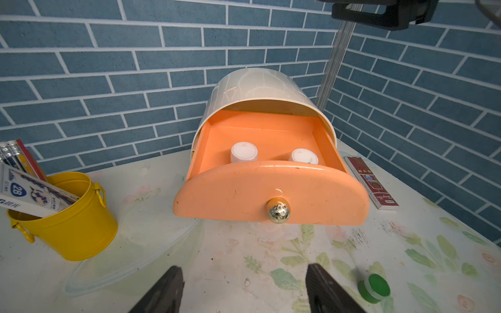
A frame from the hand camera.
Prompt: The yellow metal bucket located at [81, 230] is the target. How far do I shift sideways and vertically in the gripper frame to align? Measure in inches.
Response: left 10.2, down 4.8

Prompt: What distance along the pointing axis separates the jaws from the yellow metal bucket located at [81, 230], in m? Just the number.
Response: 0.145

